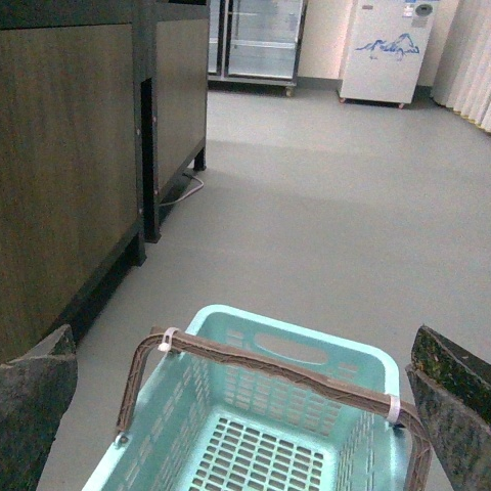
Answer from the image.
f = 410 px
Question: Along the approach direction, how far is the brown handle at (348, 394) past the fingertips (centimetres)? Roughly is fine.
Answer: 16

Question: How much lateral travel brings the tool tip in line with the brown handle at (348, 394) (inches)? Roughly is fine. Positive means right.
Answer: 4

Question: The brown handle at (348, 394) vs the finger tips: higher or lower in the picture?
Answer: lower

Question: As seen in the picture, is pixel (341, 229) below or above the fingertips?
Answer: above

